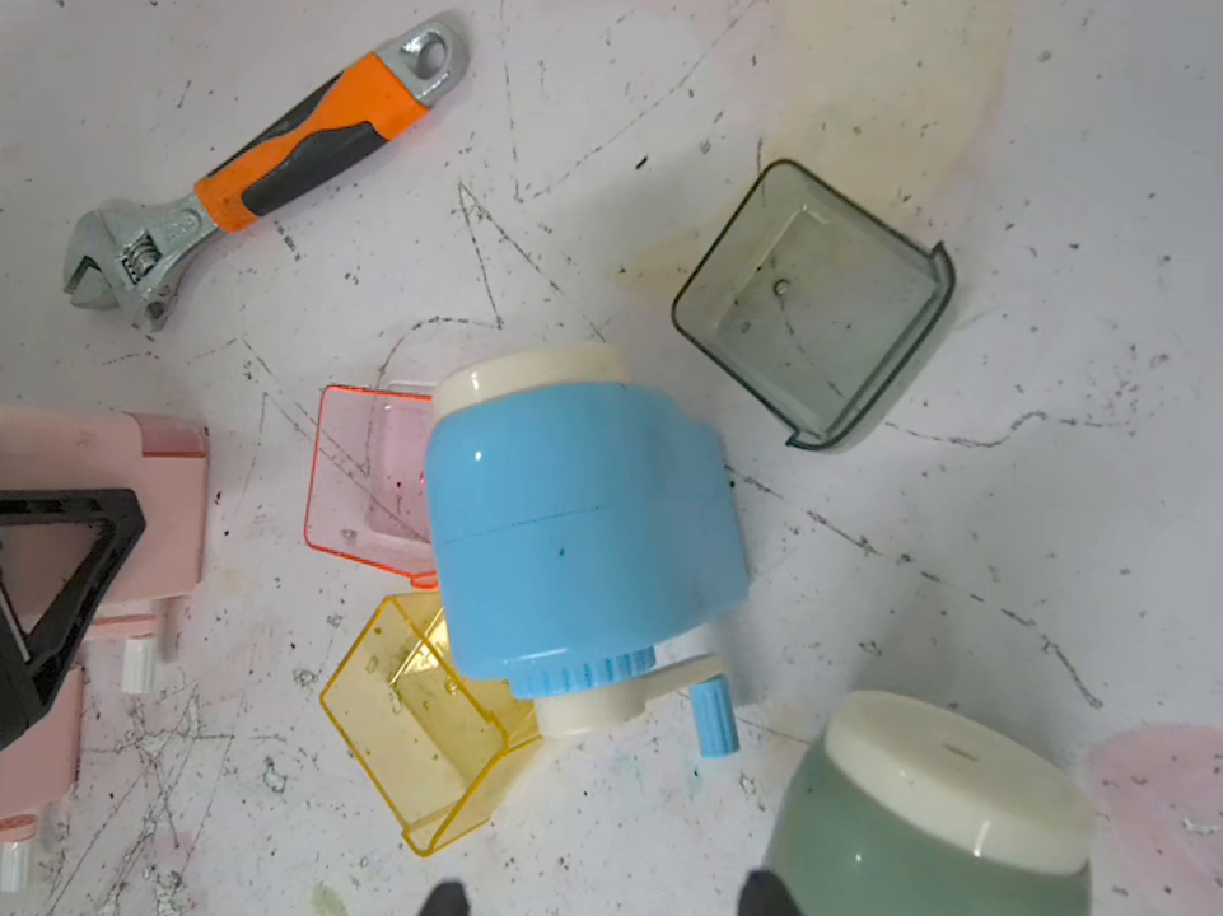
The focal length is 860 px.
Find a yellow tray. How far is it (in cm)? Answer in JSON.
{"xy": [425, 727], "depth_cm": 28.9}
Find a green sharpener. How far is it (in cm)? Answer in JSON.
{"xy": [930, 910], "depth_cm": 14.5}
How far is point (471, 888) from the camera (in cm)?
27.9
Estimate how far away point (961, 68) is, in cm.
22.8
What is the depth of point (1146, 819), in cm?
20.3
